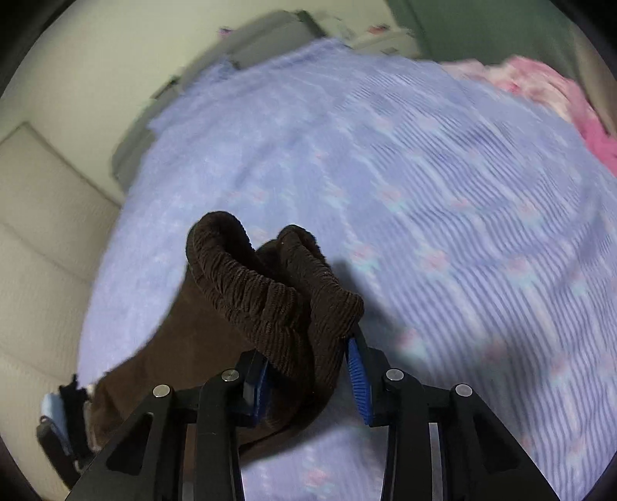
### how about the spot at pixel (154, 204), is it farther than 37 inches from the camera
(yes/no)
No.

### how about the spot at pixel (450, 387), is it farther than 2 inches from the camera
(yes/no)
Yes.

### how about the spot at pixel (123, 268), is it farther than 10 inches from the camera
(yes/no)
Yes.

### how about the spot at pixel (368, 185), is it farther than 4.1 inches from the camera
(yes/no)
Yes.

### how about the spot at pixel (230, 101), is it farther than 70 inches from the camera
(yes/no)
No.

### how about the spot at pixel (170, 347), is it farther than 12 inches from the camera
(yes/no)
No.

